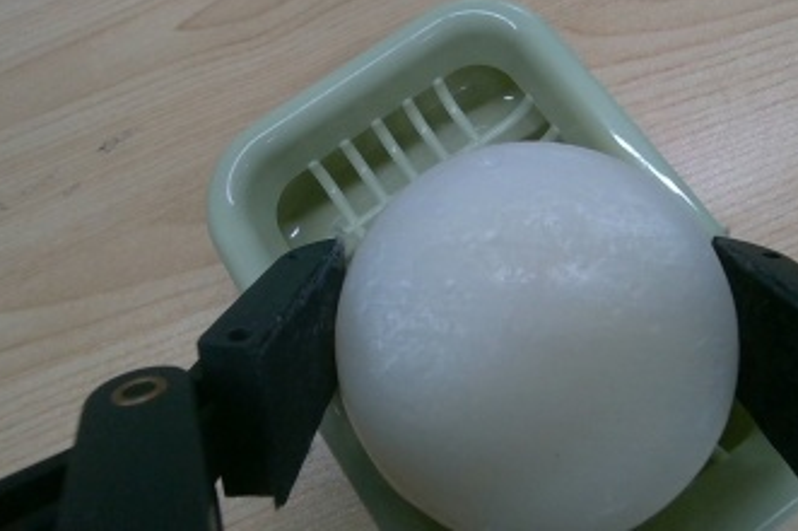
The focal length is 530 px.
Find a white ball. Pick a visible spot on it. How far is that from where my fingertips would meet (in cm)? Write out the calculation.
Where the fingertips would meet: at (517, 276), depth ~ 11.4 cm
White ball: at (538, 346), depth ~ 6.8 cm
Forward = object depth - fingertip depth = 6.8 - 11.4 = -4.6 cm
Right of the fingertips ~ -0.1 cm
Down from the fingertips ~ 0.6 cm
Total distance = sqrt(forward**2 + right**2 + down**2) = sqrt((-4.6)**2 + (-0.1)**2 + 0.6**2) = 4.6 cm
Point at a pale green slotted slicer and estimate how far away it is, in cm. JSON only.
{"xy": [473, 80], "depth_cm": 12.5}
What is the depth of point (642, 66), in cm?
14.5
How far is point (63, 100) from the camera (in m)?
0.150
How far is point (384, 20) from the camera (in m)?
0.152
